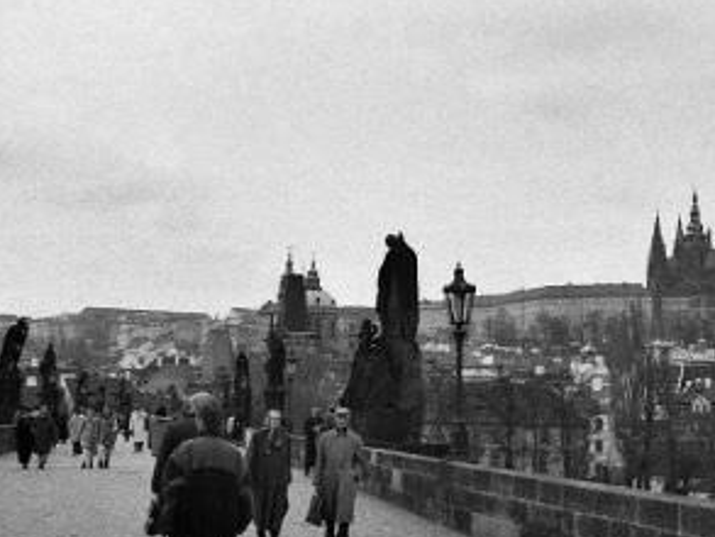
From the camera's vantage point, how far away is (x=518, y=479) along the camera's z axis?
15786 mm

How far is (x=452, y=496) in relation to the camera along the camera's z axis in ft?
63.0

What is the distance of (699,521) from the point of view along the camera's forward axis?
1024 cm

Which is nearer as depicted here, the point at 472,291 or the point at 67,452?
the point at 472,291

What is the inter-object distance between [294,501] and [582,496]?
11.1 m

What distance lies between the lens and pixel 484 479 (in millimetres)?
17459

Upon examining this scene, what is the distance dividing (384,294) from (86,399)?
3707 cm

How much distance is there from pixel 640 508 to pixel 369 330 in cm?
1717

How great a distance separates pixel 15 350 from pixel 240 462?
42.1 meters

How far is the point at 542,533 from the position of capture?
14556mm

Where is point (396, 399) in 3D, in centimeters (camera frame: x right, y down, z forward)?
(72, 236, 2821)

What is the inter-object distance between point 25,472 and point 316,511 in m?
18.2

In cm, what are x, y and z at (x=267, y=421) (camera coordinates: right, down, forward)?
(-91, 156, 1609)

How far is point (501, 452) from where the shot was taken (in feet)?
262

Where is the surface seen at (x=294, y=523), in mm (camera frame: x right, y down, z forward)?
(-785, 3213, 19814)

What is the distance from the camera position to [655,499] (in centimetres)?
1139

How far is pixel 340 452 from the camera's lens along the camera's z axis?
643 inches

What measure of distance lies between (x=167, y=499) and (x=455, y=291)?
1439 cm

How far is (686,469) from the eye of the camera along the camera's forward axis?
2566 inches
